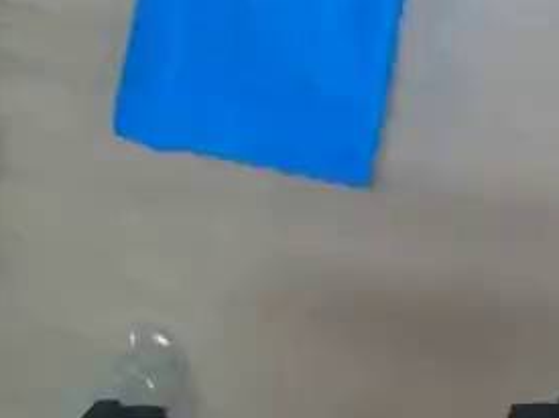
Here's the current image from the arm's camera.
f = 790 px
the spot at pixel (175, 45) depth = 0.562 m
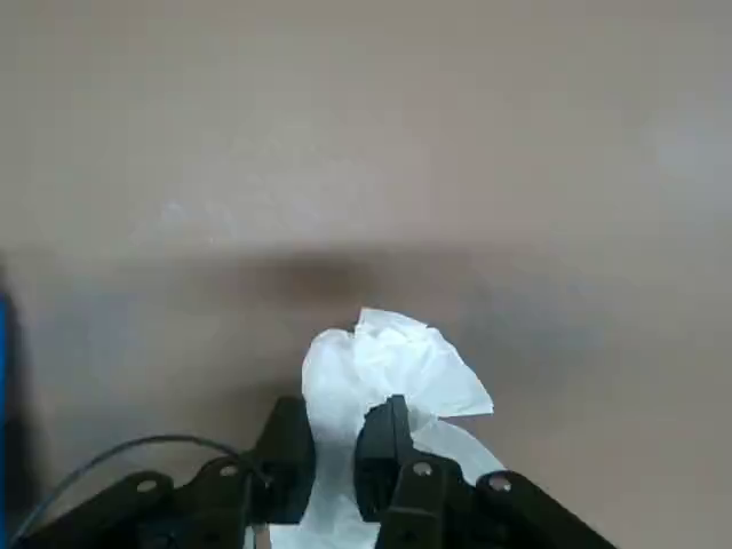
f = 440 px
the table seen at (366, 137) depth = 0.213 m
